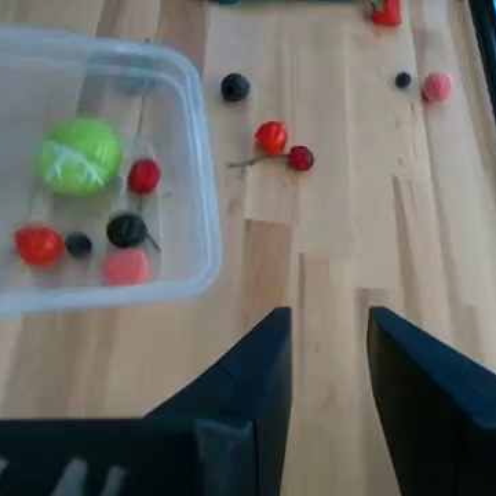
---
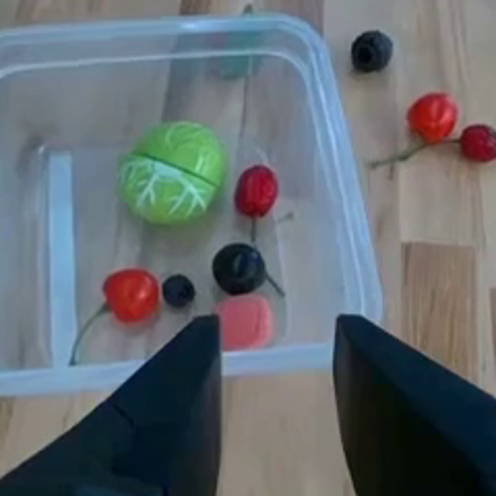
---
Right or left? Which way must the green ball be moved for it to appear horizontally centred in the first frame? right
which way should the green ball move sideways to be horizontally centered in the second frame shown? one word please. right
